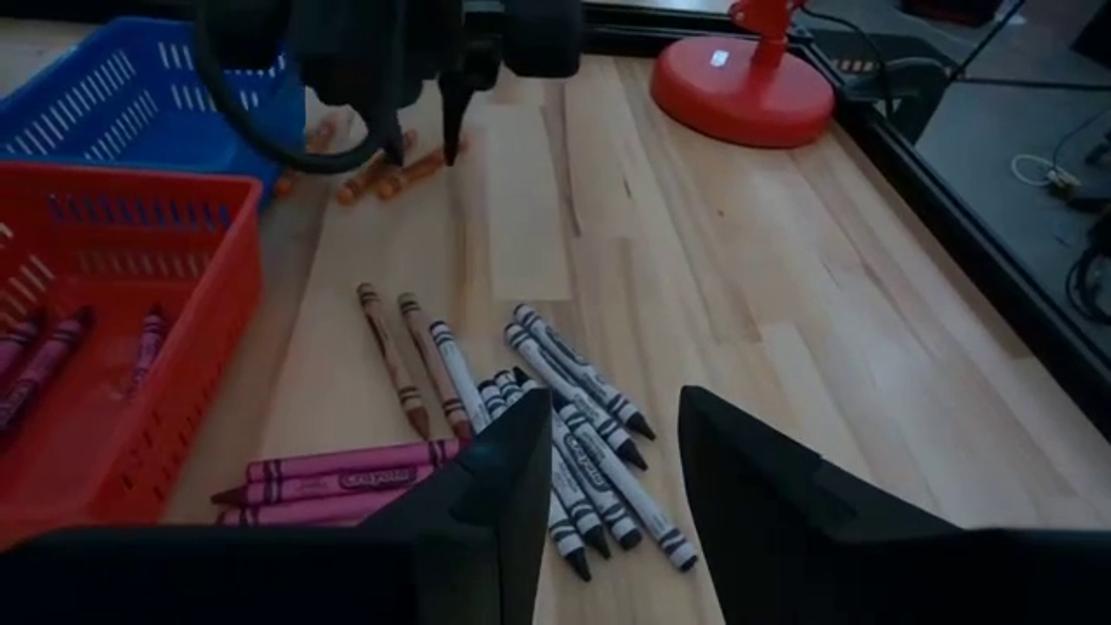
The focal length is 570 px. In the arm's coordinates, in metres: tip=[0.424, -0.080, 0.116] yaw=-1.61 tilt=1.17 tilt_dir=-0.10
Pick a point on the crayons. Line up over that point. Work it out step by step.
Crayons: pixel (573, 433)
Where the gripper would land: (551, 618)
Error right in the image ≈ 0.007 m
Error up in the image ≈ 0.069 m
Image right, in the arm's axes = (cos(yaw), sin(yaw)) = (cos(-1.61), sin(-1.61)) = (-0.039, -0.999)
Image up, in the arm's axes = (-sin(yaw), cos(yaw)) = (0.999, -0.039)
Move = error right * image right + error up * image up = 0.007 * (-0.039, -0.999) + 0.069 * (0.999, -0.039) = (0.069, -0.010) m
Goal = tip + move = (0.424, -0.080) + (0.069, -0.010) = (0.493, -0.090) m
Distance to move = sqrt(0.069^2 + (-0.010)^2) = 0.070 m
Lined up to begin with (within 0.02 m)? 0.070 >= 0.02, so no
